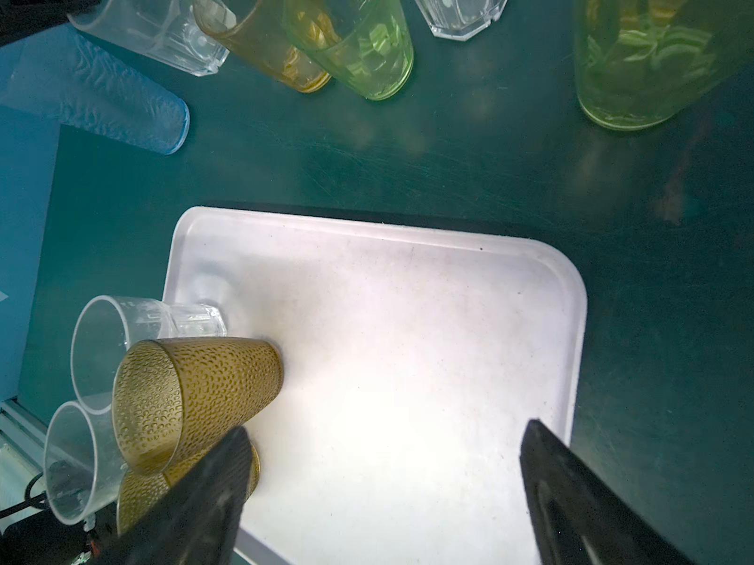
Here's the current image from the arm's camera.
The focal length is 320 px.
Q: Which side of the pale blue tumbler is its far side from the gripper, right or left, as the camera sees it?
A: Left
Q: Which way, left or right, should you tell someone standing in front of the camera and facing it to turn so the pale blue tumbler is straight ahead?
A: Right
